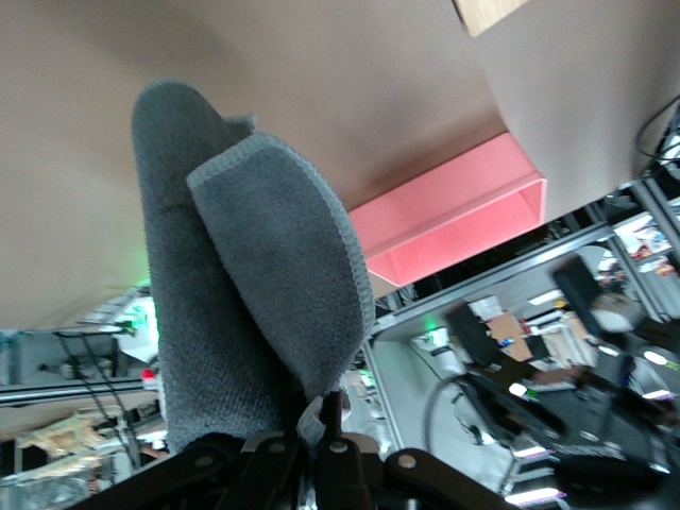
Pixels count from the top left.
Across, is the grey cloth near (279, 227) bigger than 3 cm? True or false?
True.
